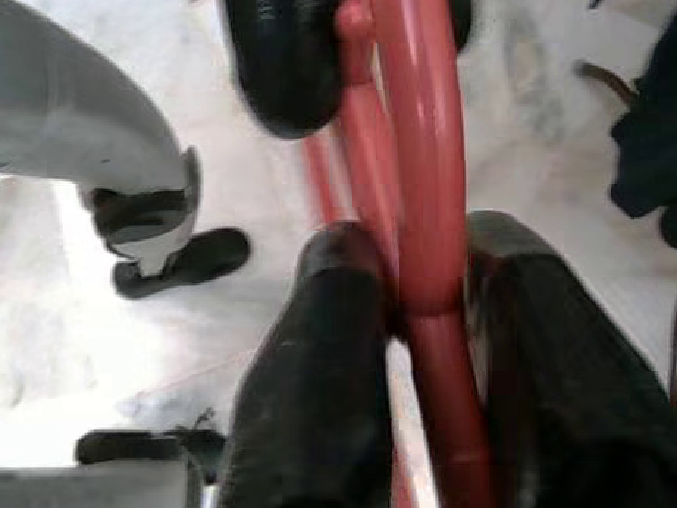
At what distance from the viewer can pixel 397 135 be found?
2.69 inches

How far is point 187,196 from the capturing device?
0.498 meters

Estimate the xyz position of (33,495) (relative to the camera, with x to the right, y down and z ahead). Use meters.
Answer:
(-0.146, 0.115, 0.292)

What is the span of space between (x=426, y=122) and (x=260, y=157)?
0.836 m

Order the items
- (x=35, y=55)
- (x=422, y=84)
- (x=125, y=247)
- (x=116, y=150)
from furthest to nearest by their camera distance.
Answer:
(x=125, y=247), (x=116, y=150), (x=35, y=55), (x=422, y=84)

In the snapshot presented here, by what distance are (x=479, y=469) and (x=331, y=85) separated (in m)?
0.059

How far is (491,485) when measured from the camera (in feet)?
0.232

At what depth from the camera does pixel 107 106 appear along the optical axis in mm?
365

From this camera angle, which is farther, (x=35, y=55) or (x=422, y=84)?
(x=35, y=55)

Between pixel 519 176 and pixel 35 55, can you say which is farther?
pixel 519 176

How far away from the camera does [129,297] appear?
0.796 metres

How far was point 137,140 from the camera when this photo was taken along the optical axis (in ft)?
1.306

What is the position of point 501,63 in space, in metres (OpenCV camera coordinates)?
(0.266, -0.310, 0.946)

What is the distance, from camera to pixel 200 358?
0.797 meters

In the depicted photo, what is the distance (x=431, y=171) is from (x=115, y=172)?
37.6 centimetres

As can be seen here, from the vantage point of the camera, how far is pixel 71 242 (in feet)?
2.720

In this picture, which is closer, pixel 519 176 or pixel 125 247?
pixel 125 247

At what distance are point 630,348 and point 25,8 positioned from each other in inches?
14.00

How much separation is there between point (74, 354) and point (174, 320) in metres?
0.132

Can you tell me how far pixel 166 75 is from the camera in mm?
903

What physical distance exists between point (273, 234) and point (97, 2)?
46.5cm

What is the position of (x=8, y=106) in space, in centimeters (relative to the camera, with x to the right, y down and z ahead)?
(-16.6, -7.4, 30.6)

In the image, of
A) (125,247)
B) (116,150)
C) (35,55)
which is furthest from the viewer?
(125,247)
